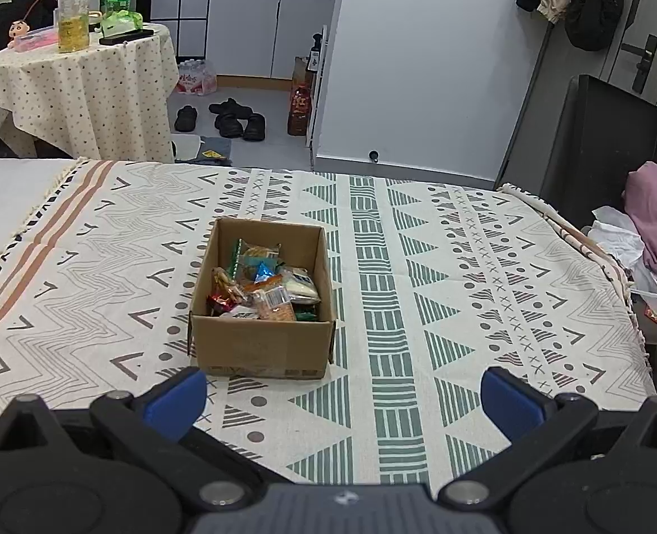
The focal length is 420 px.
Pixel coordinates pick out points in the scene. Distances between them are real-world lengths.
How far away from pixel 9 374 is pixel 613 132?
1305 millimetres

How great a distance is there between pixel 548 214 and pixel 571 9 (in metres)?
0.930

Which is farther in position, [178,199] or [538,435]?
[178,199]

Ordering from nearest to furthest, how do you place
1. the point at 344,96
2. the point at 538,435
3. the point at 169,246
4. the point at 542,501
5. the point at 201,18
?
the point at 542,501
the point at 538,435
the point at 169,246
the point at 344,96
the point at 201,18

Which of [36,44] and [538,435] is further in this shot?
[36,44]

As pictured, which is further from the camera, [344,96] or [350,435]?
[344,96]

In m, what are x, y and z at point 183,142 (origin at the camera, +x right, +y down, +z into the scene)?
(-0.734, -0.625, 1.965)

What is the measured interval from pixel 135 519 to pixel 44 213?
84.0cm

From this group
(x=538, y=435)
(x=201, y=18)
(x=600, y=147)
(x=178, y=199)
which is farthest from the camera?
(x=201, y=18)

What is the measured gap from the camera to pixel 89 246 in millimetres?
632

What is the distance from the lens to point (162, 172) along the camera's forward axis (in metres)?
0.853

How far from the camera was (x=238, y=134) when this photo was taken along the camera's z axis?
207.5 cm

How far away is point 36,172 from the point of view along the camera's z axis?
788 mm

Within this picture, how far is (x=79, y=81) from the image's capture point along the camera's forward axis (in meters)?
0.801

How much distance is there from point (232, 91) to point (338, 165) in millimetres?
1277

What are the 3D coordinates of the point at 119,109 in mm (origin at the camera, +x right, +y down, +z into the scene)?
(-542, -404, 928)

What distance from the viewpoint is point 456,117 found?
1.772 meters

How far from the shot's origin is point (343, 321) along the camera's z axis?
57.8cm

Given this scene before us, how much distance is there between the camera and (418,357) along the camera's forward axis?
539mm

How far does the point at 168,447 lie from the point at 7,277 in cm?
68.5

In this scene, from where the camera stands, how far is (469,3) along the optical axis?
1.422m

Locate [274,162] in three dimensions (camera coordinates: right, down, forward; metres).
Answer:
(-0.257, -0.492, 1.927)

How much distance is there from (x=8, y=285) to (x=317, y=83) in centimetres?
172.0
